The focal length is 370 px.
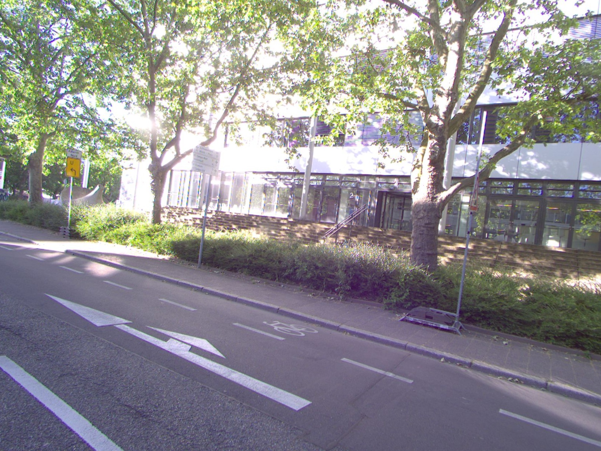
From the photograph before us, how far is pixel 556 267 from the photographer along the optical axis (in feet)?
41.6

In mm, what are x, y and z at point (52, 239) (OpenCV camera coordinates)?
(-9728, 536, 14828)

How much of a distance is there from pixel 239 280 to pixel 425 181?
5398 mm

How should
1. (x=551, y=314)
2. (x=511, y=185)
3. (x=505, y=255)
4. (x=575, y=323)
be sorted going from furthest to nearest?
(x=511, y=185)
(x=505, y=255)
(x=551, y=314)
(x=575, y=323)

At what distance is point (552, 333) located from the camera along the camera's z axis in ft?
21.7

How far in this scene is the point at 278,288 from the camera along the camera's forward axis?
31.4 ft

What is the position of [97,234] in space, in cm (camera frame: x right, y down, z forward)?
(-797, 36, 1475)

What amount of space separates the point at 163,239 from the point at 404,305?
8.55 meters

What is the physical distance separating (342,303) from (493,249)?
350 inches

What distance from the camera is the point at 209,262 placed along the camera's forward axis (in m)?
11.5

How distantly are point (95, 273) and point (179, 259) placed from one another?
3.35m

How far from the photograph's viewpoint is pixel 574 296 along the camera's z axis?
771cm

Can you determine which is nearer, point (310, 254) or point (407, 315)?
point (407, 315)

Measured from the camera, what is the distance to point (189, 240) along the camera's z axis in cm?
1255

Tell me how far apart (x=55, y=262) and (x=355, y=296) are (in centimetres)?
792

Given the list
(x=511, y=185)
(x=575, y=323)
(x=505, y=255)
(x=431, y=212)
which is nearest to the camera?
(x=575, y=323)

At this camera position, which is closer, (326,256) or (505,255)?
(326,256)

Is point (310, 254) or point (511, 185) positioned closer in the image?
point (310, 254)

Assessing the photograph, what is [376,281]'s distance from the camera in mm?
8464

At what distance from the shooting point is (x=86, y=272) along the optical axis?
9.07 meters

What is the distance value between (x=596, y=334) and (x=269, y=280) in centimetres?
720

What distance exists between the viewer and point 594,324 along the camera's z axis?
643 cm

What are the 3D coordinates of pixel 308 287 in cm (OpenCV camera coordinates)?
(22, 155, 954)
